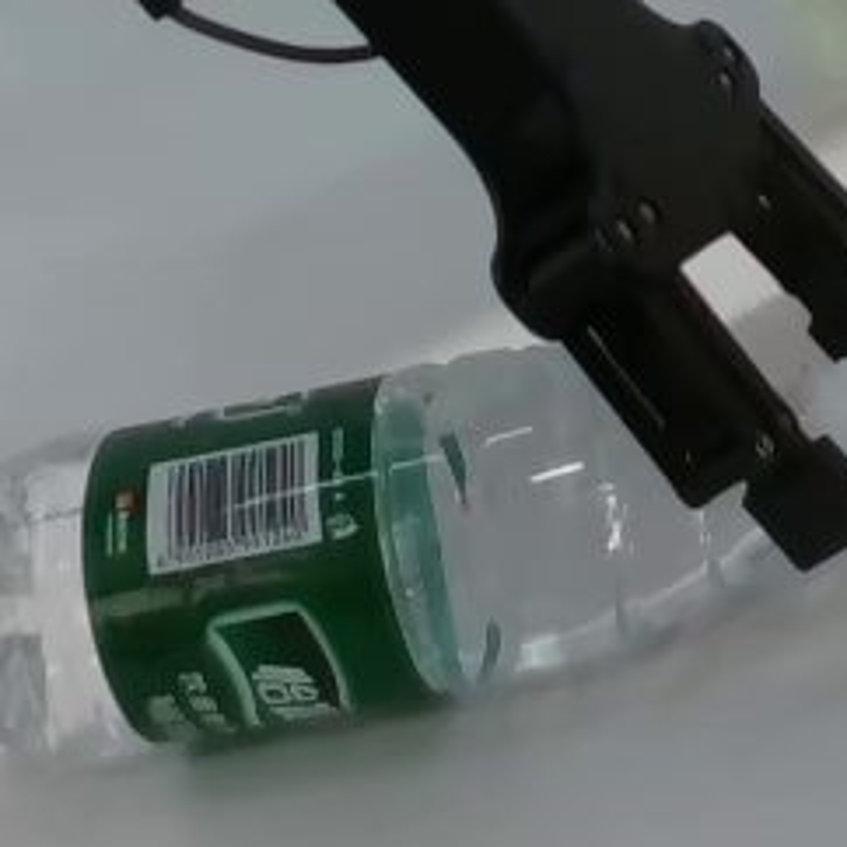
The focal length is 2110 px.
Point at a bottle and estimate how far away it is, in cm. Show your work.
Pixel: (428, 533)
Edge pixels: (329, 394), (395, 709)
Span in the image = √((395 - 329)² + (709 - 394)²) = 322 px
Actual span ≈ 5.7 cm
Depth = focal length · actual span / span in the image = 2110 · 5.7 / 322 = 37.4 cm
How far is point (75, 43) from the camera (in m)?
0.78
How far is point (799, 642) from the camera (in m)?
0.39
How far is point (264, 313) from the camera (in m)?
0.56
